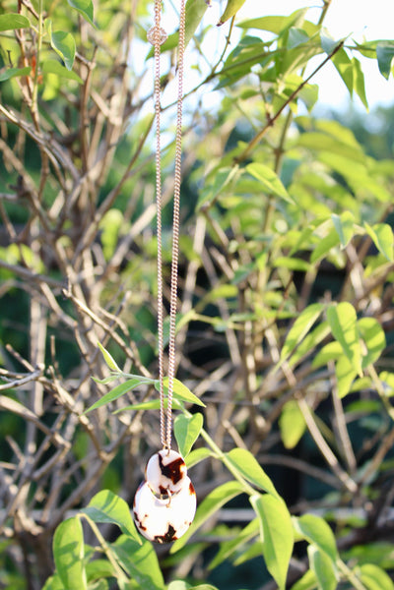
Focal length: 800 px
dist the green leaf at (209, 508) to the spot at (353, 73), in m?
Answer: 0.263 meters.
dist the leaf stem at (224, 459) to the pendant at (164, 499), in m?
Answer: 0.038 meters.
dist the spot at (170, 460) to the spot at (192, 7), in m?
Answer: 0.237 meters.
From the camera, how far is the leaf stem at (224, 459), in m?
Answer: 0.430 meters.
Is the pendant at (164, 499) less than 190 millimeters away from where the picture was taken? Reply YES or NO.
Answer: NO.
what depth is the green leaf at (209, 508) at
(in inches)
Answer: 18.2 inches.
